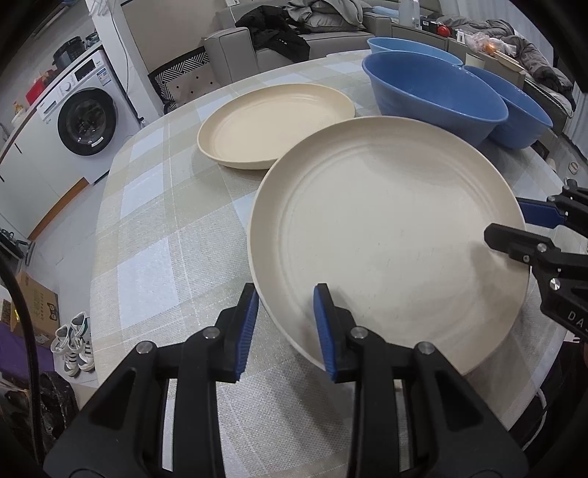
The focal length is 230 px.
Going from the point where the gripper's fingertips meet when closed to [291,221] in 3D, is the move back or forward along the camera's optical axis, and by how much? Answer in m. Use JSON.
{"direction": "forward", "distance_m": 0.053}

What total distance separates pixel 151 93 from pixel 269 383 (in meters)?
2.146

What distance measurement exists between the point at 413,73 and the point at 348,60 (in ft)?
1.244

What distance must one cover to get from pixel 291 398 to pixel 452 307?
14.1 centimetres

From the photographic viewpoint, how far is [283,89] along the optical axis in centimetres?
36.2

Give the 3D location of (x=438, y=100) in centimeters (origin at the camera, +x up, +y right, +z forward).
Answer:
(21.2, 24.9, 25.5)

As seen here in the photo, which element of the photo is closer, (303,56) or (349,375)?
(349,375)

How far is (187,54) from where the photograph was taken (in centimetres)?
159.0

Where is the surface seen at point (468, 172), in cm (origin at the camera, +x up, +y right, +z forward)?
(6.0, 18.7, 16.8)

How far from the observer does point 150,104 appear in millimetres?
1360

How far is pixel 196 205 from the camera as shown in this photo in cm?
25.8

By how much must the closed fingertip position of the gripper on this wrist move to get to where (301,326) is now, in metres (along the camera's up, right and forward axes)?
(-0.025, 0.011, 0.004)

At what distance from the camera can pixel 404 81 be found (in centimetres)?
25.4

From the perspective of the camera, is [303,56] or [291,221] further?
[303,56]

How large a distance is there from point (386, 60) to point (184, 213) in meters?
0.351

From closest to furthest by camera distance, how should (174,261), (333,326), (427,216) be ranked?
(333,326), (427,216), (174,261)

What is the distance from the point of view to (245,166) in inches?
9.78

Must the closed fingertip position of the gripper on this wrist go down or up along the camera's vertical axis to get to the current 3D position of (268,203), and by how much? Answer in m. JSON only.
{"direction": "up", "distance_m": 0.056}

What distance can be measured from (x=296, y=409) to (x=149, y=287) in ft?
0.610

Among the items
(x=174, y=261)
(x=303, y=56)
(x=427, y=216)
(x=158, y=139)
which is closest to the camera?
(x=427, y=216)

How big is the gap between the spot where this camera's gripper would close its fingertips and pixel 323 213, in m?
0.082

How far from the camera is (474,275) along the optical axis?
136mm

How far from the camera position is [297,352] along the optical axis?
0.155 meters

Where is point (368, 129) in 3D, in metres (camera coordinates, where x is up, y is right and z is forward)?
(0.101, 0.083, 0.199)

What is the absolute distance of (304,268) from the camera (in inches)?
6.53

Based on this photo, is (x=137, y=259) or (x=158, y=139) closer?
(x=137, y=259)

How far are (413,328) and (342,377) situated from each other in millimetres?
100
